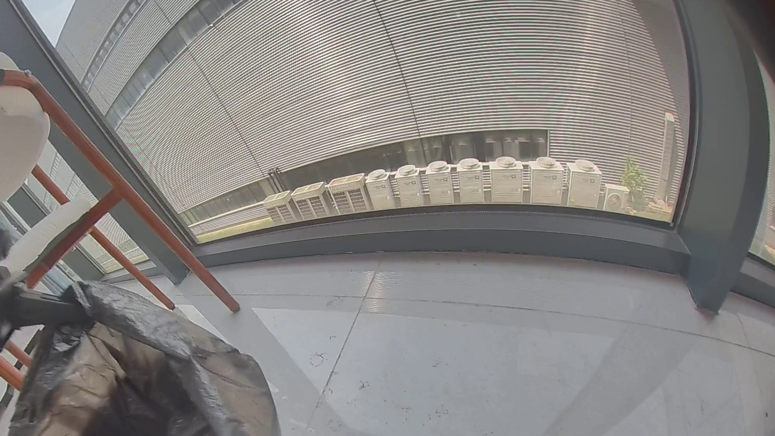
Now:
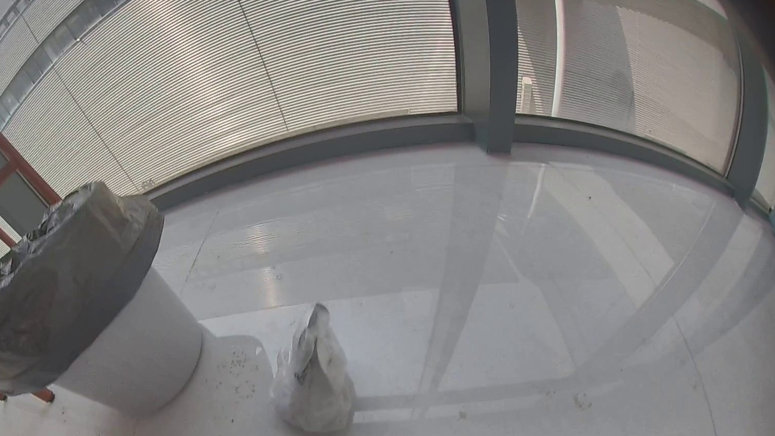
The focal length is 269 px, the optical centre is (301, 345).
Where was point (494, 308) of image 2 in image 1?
out of view
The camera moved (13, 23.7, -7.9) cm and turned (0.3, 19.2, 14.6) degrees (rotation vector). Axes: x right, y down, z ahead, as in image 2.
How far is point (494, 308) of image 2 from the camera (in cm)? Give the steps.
Same point in image 1: out of view, so can't triangulate
Depth ≈ 26.6 cm
